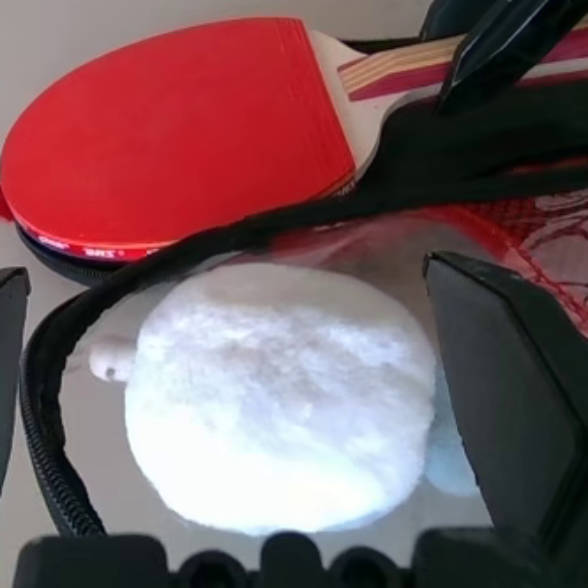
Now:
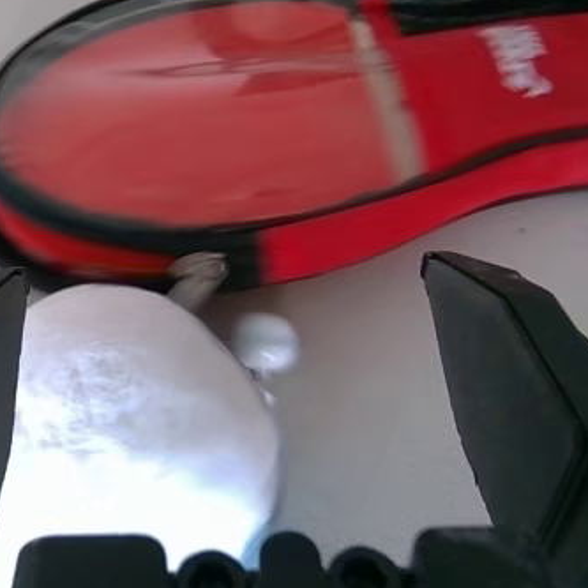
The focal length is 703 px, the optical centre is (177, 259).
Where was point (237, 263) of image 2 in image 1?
moved
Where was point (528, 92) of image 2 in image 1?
moved
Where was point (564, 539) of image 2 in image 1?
on the gripper
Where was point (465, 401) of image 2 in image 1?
on the gripper
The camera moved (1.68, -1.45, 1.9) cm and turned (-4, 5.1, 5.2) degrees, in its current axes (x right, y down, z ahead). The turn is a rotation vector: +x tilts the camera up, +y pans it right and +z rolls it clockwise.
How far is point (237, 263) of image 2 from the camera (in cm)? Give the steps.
Same point in image 1: it moved, so can't triangulate
Depth by eye ~ 22.4 cm
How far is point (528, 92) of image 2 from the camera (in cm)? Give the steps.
Same point in image 1: it moved, so can't triangulate
Depth by eye ~ 24.0 cm
